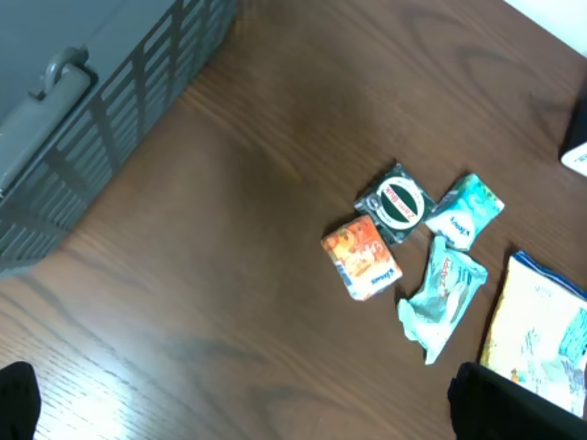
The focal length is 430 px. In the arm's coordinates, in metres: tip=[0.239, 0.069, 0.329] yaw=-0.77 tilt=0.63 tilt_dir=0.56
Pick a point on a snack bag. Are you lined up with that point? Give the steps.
Snack bag: at (469, 208)
Spot straight below the gripper: (180, 319)
Gap right in the picture ≈ 0.299 m
Gap up in the picture ≈ 0.118 m
Picture right, in the arm's axes = (cos(yaw), sin(yaw)) = (cos(-0.77), sin(-0.77)) = (0.718, -0.696)
Picture up, in the arm's axes = (-sin(yaw), cos(yaw)) = (0.696, 0.718)
Move = gap right × picture right + gap up × picture up = 0.299 × (0.718, -0.696) + 0.118 × (0.696, 0.718) = (0.297, -0.123) m
New position = tip + move = (0.239, 0.069) + (0.297, -0.123) = (0.536, -0.054) m
Length of the move = √(0.297² + (-0.123)²) = 0.321 m
Lined up (within 0.02 m)? 0.321 ≥ 0.02, so no
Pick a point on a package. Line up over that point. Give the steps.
Package: at (431, 313)
Spot straight below the gripper: (180, 319)
Gap right in the picture ≈ 0.257 m
Gap up in the picture ≈ 0.008 m
Picture right, in the arm's axes = (cos(yaw), sin(yaw)) = (cos(-0.77), sin(-0.77)) = (0.718, -0.696)
Picture up, in the arm's axes = (-sin(yaw), cos(yaw)) = (0.696, 0.718)
Move = gap right × picture right + gap up × picture up = 0.257 × (0.718, -0.696) + 0.008 × (0.696, 0.718) = (0.190, -0.173) m
New position = tip + move = (0.239, 0.069) + (0.190, -0.173) = (0.429, -0.104) m
Length of the move = √(0.190² + (-0.173)²) = 0.257 m
Lined up before the move (within 0.02 m)? 0.257 ≥ 0.02, so no
